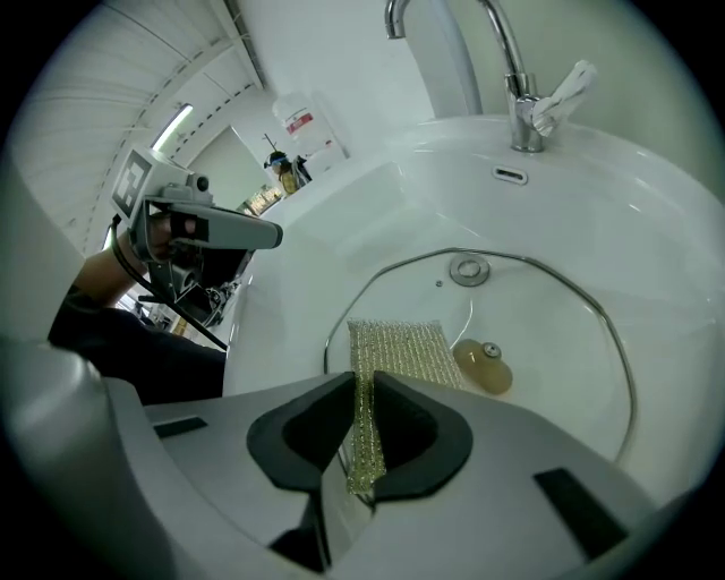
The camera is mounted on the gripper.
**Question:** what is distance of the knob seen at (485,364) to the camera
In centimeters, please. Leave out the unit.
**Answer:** 13.9

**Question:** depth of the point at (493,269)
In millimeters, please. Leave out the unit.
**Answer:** 227

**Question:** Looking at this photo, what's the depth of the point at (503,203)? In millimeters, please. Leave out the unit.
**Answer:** 193

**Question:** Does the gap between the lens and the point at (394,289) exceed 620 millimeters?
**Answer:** no

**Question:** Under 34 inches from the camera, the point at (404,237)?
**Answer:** yes

